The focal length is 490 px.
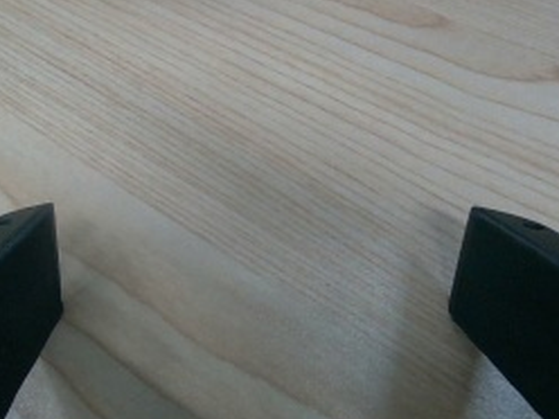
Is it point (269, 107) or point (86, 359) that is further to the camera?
point (269, 107)

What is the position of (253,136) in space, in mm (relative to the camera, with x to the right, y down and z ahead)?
(-7, -18, 122)

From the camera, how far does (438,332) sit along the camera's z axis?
0.341 feet

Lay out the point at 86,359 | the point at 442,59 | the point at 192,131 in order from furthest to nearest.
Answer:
the point at 442,59 > the point at 192,131 > the point at 86,359

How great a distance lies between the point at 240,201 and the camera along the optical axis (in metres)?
0.112

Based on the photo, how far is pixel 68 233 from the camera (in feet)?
0.338

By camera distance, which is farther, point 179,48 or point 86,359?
point 179,48

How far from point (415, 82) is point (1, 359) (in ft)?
0.388

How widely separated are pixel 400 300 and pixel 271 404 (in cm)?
3.4

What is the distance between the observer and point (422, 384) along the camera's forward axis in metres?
0.098

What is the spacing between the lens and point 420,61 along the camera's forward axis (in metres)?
0.141

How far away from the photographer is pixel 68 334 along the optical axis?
0.303 feet

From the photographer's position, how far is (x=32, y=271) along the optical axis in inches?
2.83

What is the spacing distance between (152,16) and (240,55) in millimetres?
29

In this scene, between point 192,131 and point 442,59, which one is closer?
point 192,131

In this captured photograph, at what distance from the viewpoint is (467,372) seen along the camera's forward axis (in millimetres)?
101

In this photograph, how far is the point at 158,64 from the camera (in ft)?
0.425

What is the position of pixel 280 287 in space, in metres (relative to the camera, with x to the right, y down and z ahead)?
(0.000, 0.016, 0.104)

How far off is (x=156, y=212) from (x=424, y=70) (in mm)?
83

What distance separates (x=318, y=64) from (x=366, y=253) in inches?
2.20

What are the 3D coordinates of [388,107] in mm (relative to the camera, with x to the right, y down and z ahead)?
(27, -26, 131)

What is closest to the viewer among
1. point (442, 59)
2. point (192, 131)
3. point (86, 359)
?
point (86, 359)

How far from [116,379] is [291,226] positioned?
0.049 metres
